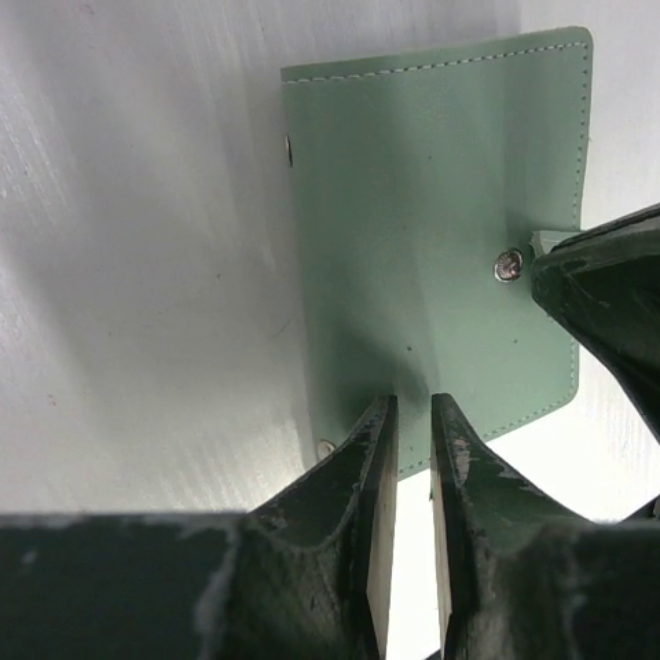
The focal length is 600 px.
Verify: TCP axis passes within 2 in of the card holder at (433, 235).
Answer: Yes.
